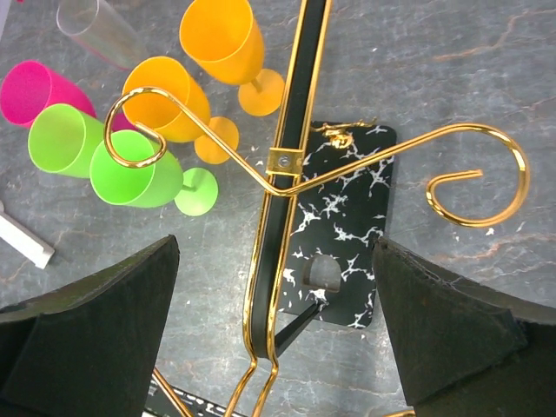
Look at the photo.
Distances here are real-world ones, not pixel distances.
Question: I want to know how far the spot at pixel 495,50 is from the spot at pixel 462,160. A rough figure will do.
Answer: Around 15 cm

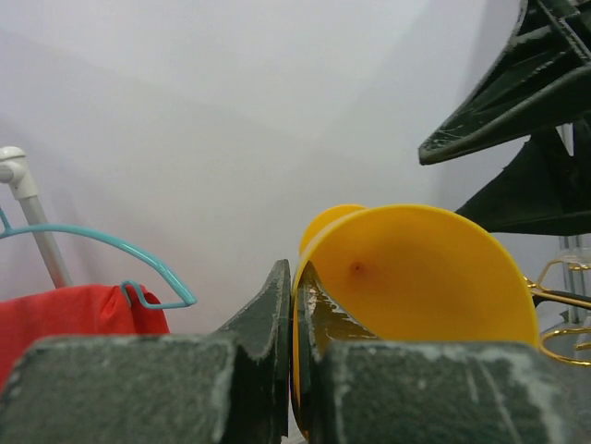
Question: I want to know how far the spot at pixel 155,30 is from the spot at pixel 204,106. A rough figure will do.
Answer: Around 13 cm

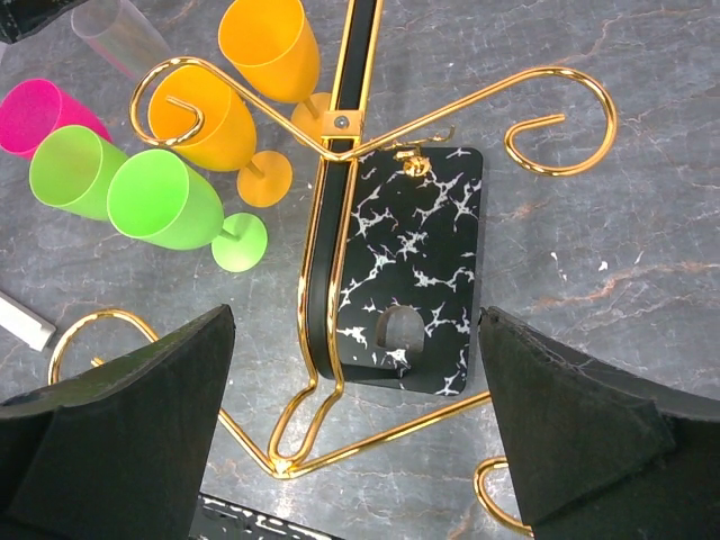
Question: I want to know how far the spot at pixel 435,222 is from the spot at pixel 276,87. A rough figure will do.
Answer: Around 21 cm

